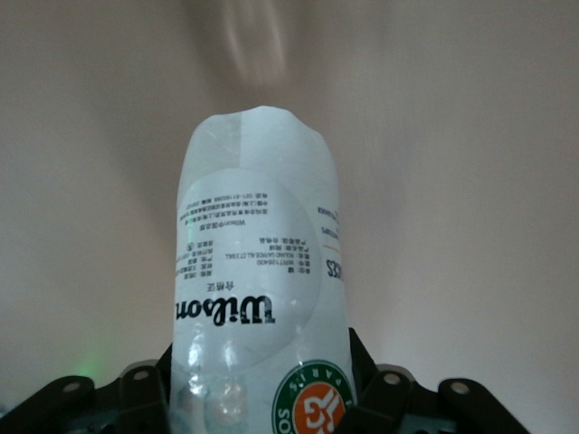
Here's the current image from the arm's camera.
Tell me if the tube is beyond 210mm from the camera. Yes or no? If something is missing from the image, reply "absent".
=> no
Can you tell me which is farther away, the point at (317, 263) or the point at (365, 296)? Reply in plain English.
=> I'd go with the point at (365, 296).
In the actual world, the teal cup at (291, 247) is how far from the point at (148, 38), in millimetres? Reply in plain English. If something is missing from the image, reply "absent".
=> absent
